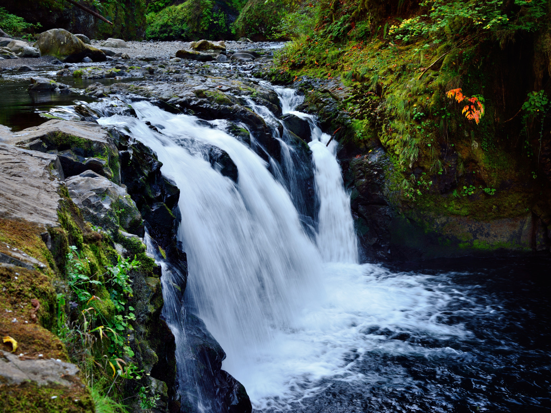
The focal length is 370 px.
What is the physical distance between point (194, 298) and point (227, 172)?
2.38 metres

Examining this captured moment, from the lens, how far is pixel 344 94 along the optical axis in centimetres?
890

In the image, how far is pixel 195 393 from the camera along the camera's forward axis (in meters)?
3.38

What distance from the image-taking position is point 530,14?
6109 millimetres

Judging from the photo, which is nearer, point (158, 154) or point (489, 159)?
point (158, 154)

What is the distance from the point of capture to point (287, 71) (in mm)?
11148

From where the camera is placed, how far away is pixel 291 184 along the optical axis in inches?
301

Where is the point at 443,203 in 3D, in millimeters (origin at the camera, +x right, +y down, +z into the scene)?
(3283, -50, 7266)

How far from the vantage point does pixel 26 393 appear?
3.81 ft

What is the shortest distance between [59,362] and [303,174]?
679 centimetres

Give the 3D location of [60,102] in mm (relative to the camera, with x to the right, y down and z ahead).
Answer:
(-4215, -2042, 7297)

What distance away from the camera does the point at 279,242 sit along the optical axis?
6270mm

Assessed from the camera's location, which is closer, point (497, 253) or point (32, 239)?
point (32, 239)

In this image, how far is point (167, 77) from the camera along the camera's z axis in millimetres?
10586

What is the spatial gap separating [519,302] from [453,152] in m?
2.87

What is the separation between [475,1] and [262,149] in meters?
4.55

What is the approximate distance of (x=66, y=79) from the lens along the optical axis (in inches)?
419

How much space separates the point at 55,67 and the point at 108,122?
9291 mm

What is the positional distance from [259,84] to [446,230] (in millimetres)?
6301

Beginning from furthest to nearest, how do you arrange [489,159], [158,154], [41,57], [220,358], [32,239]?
[41,57]
[489,159]
[158,154]
[220,358]
[32,239]

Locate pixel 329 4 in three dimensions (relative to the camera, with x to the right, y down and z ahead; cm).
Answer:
(164, -617, 1140)

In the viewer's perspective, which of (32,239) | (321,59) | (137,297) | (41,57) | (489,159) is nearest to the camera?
(32,239)

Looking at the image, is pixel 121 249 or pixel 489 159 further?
pixel 489 159
